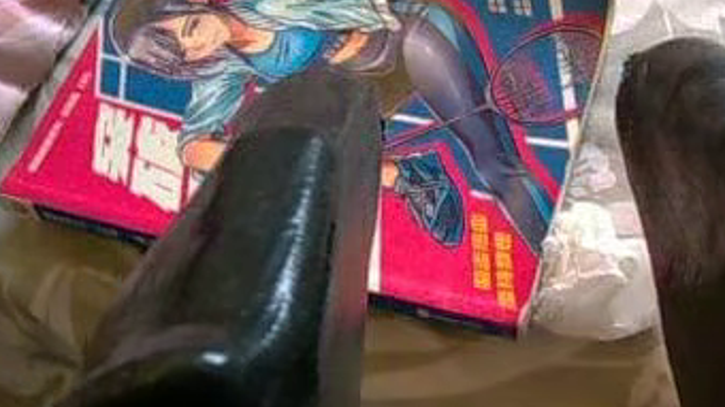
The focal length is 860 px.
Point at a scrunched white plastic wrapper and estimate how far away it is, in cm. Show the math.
Position in the image: (598, 278)
Opposite edges: (591, 337), (610, 211)
Apparent size = √((610 − 591)² + (337 − 211)²) = 127 px
Actual size ≈ 4.6 cm
Distance = focal length × actual size ÷ apparent size = 860 × 4.6 ÷ 127 = 31.1 cm
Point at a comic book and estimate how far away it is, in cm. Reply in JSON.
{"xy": [480, 54], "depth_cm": 32.5}
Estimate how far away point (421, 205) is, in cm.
29.8
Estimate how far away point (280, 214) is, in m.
0.068
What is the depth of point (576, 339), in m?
0.289
